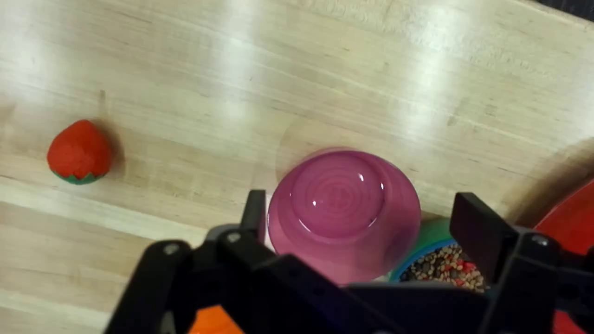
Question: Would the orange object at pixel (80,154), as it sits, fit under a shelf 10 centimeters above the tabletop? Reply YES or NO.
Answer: YES.

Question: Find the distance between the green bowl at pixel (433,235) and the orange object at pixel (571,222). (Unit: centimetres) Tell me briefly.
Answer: Around 13.4 centimeters.

